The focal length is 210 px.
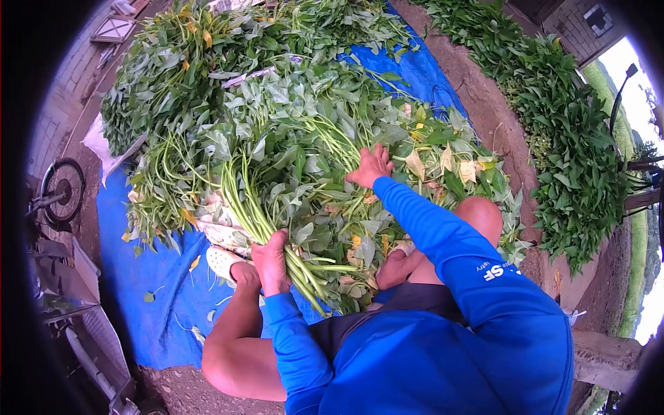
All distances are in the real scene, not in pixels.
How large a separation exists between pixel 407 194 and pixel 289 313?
34.5 cm

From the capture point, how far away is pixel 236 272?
0.62 m

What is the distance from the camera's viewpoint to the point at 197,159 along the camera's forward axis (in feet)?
2.32

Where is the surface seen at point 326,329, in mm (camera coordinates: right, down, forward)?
(-62, 279, 458)

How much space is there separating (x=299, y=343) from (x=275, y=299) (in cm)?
9.7

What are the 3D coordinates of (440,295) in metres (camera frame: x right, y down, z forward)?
(0.200, 0.185, 0.428)

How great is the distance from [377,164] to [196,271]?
815mm

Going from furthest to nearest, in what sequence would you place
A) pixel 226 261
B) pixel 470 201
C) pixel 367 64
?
pixel 367 64 > pixel 226 261 > pixel 470 201

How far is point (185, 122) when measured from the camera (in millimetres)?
596

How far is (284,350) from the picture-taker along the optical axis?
1.076ft

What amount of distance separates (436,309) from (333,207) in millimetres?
477

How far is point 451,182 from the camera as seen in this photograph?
660 millimetres

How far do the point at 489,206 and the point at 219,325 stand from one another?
2.175ft

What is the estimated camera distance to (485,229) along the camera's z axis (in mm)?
381

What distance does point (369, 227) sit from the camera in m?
0.68

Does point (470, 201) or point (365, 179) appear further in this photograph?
point (365, 179)

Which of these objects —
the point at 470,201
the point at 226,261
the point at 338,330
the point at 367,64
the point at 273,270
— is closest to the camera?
the point at 273,270

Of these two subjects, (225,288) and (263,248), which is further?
(225,288)

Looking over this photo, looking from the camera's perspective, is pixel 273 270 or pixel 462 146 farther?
pixel 462 146

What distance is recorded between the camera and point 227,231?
27.16 inches

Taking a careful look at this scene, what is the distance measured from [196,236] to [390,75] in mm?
1154

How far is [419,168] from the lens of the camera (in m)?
0.66

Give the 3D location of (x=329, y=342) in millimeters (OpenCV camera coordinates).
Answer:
(-51, 300, 430)
